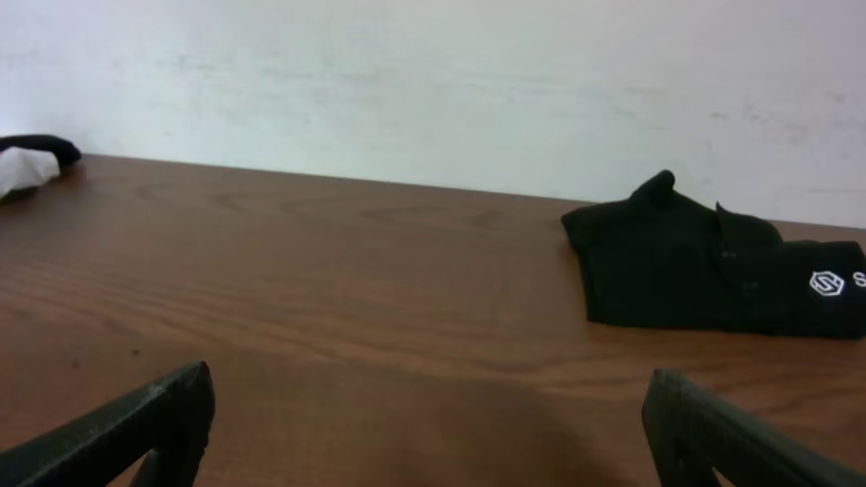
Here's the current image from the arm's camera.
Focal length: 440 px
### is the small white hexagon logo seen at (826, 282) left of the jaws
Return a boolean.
False

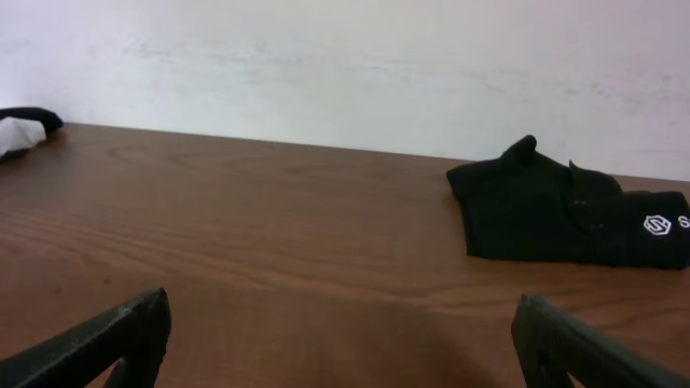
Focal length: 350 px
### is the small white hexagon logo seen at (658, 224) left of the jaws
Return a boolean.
False

